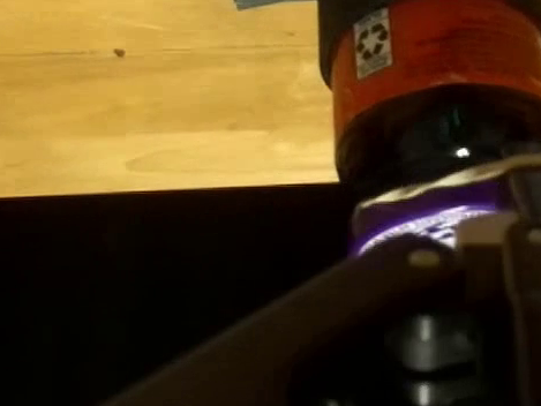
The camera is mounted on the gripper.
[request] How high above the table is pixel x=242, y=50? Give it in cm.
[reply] Its height is 0.0 centimetres.
